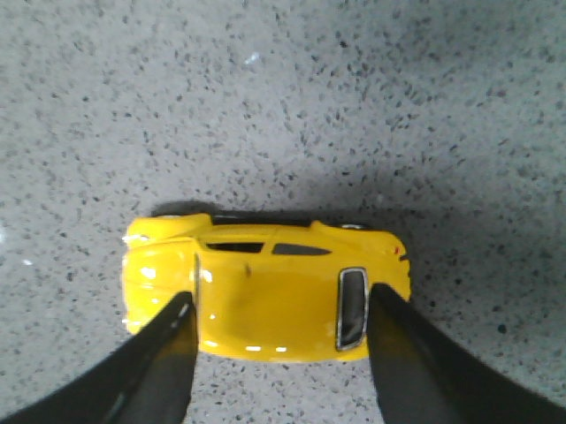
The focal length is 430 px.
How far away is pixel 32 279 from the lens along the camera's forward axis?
0.187 metres

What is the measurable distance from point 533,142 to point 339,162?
6.7 centimetres

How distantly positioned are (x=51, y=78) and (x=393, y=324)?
0.163 metres

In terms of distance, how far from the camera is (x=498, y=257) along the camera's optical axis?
0.158 meters

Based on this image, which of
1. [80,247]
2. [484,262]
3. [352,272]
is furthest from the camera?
[80,247]

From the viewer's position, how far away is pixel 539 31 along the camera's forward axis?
0.492 ft

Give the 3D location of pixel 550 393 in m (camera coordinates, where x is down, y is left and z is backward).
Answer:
(0.070, -0.099, -0.160)

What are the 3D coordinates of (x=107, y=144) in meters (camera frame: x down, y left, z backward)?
(-0.023, 0.070, -0.177)

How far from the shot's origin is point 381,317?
0.101 m

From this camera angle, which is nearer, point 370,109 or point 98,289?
point 370,109

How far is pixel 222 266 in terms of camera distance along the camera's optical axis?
0.136 meters

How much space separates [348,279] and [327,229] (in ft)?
0.072

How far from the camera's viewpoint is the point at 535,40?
150mm

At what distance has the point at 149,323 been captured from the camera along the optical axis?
0.310 ft

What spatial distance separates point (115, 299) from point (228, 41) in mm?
114

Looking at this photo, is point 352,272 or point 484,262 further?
point 484,262

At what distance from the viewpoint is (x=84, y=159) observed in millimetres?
179

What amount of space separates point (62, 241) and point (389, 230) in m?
0.134

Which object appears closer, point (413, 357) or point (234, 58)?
point (413, 357)

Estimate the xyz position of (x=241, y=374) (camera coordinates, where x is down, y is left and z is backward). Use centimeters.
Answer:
(7.0, 1.6, -17.7)

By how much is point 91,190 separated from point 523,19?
173 millimetres

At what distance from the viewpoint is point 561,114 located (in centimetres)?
15.1

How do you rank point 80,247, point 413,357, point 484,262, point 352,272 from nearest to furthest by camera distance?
point 413,357, point 352,272, point 484,262, point 80,247
